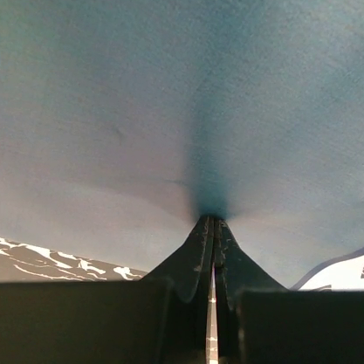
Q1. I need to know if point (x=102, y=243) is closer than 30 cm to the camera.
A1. yes

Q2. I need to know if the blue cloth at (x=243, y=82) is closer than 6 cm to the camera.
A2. no

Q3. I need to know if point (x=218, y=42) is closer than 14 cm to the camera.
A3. yes

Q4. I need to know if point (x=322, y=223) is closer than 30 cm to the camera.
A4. yes

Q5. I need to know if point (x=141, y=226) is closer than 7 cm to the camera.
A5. no

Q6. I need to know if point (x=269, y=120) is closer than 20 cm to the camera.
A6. yes

